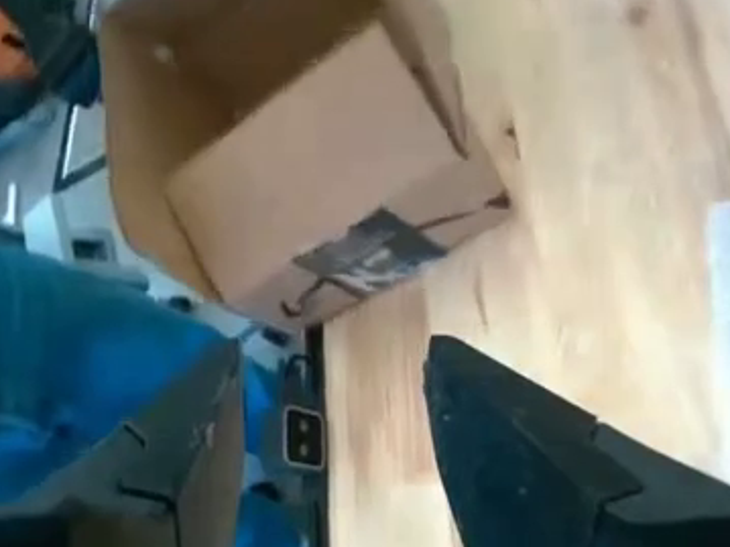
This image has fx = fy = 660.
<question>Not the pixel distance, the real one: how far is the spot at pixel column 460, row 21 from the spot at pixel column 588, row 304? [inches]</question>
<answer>11.5 in</answer>
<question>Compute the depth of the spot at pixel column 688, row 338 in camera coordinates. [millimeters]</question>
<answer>406 mm</answer>
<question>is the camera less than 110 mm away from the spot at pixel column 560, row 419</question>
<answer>yep</answer>
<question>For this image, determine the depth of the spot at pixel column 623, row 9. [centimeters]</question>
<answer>50.5 cm</answer>
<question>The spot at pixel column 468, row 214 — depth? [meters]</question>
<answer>0.480 m</answer>
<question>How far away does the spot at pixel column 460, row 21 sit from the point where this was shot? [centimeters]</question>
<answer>59.3 cm</answer>
